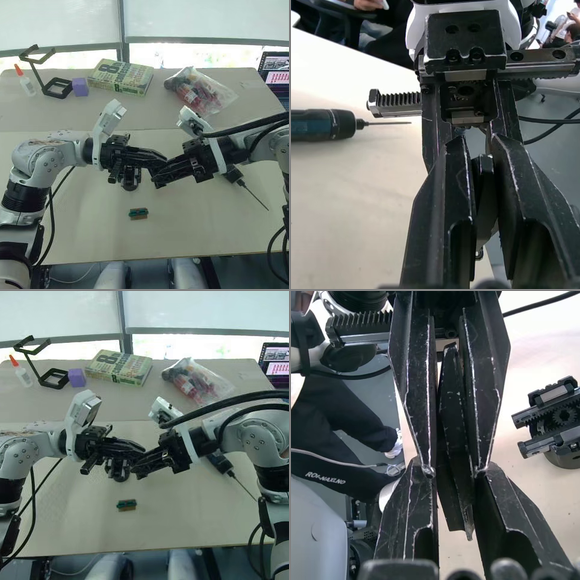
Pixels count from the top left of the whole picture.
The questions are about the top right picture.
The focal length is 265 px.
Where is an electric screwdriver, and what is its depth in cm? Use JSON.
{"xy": [291, 126], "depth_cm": 27.2}
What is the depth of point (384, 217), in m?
0.264
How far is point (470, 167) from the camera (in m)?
0.071
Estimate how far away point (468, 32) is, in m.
0.113
